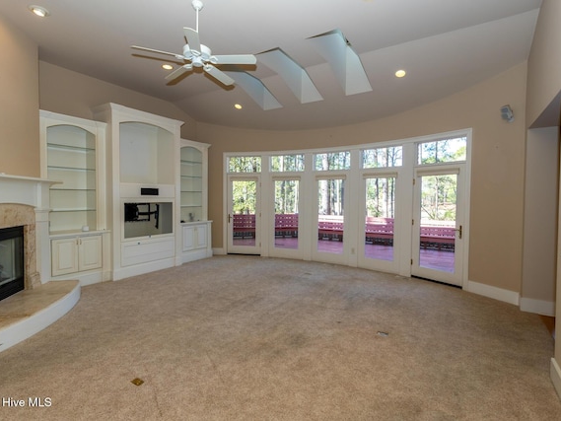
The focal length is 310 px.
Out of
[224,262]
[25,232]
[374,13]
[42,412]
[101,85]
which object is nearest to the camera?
[42,412]

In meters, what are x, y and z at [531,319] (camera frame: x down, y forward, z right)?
(1.25, 3.53, 2.88)

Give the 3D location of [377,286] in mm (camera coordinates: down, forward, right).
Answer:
(1193, 4821, 1517)

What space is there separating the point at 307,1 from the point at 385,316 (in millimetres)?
3528

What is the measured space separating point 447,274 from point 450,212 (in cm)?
99

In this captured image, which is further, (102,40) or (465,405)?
(102,40)

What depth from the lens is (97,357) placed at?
2612mm

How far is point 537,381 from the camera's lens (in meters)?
2.35

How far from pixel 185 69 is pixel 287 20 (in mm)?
1271

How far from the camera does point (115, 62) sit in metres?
4.61

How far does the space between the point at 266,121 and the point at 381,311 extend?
4.49 meters

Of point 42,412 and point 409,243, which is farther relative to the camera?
point 409,243

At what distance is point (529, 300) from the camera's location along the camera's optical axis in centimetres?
378

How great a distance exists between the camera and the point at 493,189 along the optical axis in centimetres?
425

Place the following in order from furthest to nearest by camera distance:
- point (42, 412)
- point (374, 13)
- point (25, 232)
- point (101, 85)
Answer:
point (101, 85), point (25, 232), point (374, 13), point (42, 412)

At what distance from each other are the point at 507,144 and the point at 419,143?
53.3 inches

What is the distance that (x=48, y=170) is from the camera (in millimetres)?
4631

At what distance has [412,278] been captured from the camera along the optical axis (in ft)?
17.4

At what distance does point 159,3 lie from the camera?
3173mm

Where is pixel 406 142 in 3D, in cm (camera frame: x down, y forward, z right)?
(-118, 532, 219)

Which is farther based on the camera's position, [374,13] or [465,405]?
[374,13]

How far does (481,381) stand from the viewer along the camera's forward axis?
7.69ft

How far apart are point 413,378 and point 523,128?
3461mm
